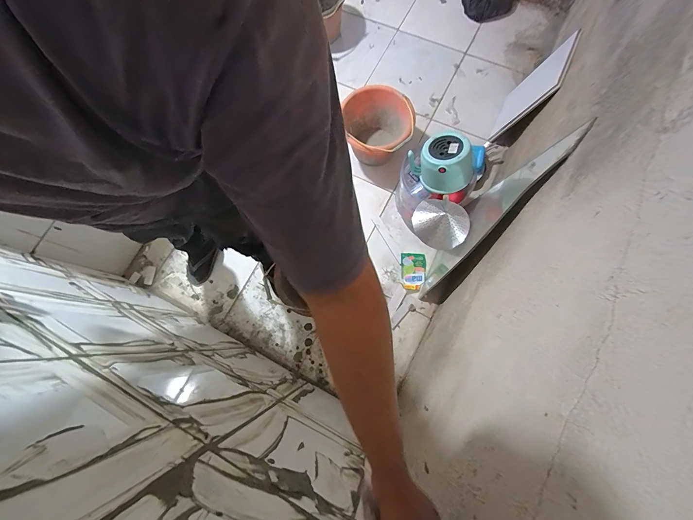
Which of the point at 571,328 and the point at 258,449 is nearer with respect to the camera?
the point at 571,328

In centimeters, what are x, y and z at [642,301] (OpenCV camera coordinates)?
(29.4, 4.1, 30.5)

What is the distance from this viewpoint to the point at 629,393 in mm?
271

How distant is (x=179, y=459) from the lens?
0.366m

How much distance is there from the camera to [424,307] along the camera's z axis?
3.795 ft

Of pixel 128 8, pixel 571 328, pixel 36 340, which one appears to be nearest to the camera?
pixel 128 8

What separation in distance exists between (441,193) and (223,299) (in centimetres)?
91.1

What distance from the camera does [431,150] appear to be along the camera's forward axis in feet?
3.126

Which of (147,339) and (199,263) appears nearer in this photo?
(147,339)

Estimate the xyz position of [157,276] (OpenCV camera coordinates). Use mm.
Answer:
(-786, 70, 1273)

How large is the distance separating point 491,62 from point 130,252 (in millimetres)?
1798

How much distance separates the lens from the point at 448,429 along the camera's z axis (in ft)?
1.887

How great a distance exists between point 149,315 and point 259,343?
39.3 centimetres

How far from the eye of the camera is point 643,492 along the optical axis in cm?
22.6

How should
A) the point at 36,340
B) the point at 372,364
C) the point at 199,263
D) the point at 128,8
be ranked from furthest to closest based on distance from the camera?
the point at 199,263
the point at 36,340
the point at 372,364
the point at 128,8

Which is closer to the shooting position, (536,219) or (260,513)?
(260,513)

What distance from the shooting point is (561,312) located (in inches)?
16.96

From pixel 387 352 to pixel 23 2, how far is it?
1.078ft

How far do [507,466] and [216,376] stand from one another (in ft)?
1.918

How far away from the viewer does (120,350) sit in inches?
22.37

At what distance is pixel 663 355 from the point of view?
259 mm

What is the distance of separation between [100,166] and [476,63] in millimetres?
1668

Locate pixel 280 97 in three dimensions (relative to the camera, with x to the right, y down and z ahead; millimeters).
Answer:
(-35, -87, 163)
